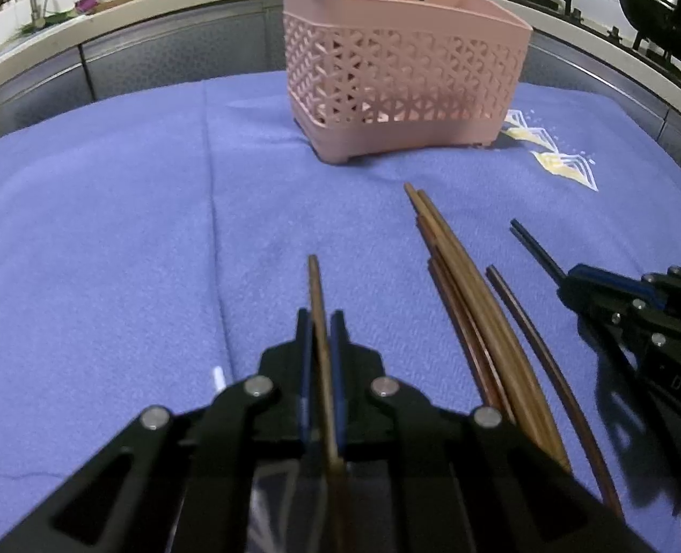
Input: Which is the more faraway one, the blue cloth seen at <97, 240> or the spot at <153, 10>?
Output: The farther one is the spot at <153, 10>.
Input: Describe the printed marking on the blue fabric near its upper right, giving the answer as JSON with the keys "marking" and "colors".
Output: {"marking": "small printed shapes with line details", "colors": ["white", "yellow"]}
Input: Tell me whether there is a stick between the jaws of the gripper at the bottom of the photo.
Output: Yes, there is.
Input: distance from camera to the pink perforated utensil basket seen at <393, 78>? No need to be exact.
Output: Its depth is about 161 mm.
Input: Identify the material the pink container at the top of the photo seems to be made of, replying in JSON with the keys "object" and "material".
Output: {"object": "pink container", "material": "plastic"}
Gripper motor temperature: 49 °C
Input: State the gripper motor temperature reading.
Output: The gripper motor temperature is 49 °C.
Input: The blue cloth seen at <97, 240> to the pink perforated utensil basket seen at <393, 78>, how far? No need to be exact.
Output: They're about 190 mm apart.
Input: Report the point-to-point distance between the brown chopstick seen at <317, 293> and the spot at <528, 304>. No need to be exact.
Output: Around 104 mm, point to point.
